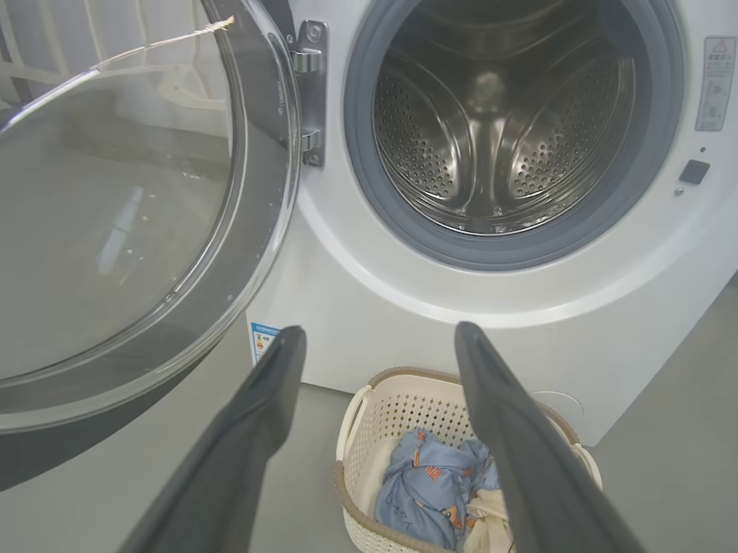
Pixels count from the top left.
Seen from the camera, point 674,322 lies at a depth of 433 millimetres.
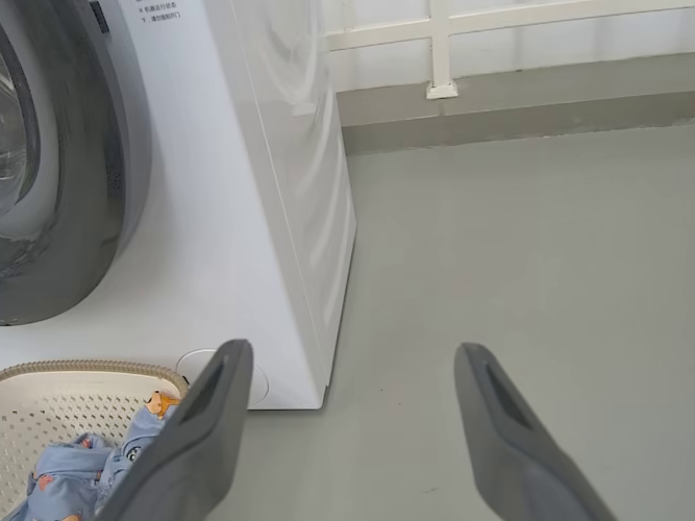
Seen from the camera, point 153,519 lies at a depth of 66 millimetres.
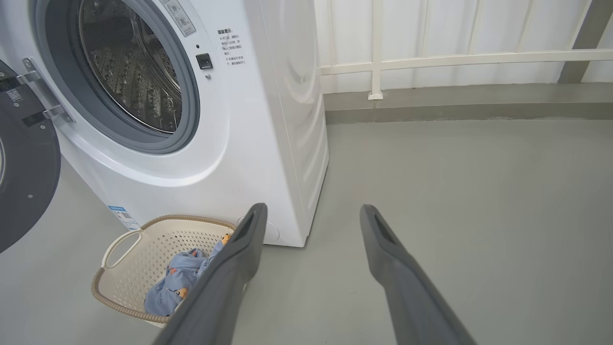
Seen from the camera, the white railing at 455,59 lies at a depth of 985 millimetres.
